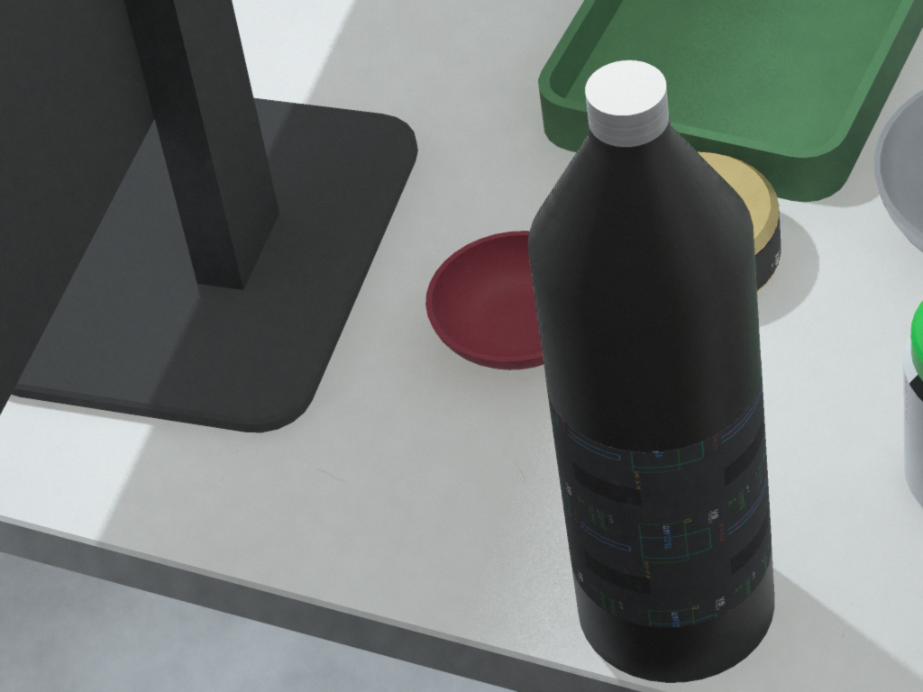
1. Estimate the distance between the camera and the bottle near <655, 390>. (in meters)
The distance between the lens and the bottle near <655, 390> is 1.14 m.
2. Could you check which is nearer to the camera, the spot at <304, 552> or the spot at <75, 689>?
Of the spot at <304, 552> and the spot at <75, 689>, nearest the camera position is the spot at <304, 552>.
3. Work out how far the spot at <300, 618> is from the camera's viewpoint. (in meters)
From the lens, the spot at <300, 618> is about 1.35 m away.
4. Give the depth of the spot at <271, 106> relative to the camera. (in meters)
The photo places the spot at <271, 106> at a depth of 1.55 m.
